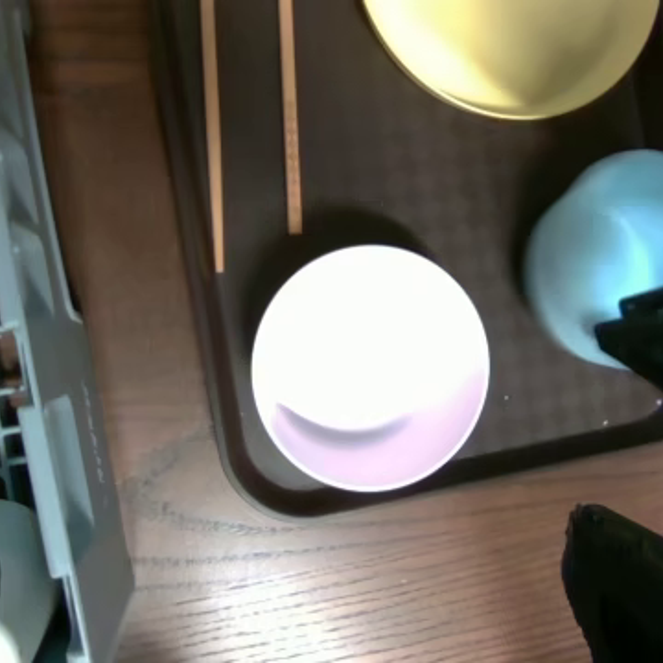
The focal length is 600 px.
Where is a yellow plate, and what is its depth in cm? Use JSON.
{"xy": [516, 58], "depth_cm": 34.9}
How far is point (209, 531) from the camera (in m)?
0.331
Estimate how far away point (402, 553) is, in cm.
34.6
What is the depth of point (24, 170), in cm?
25.8
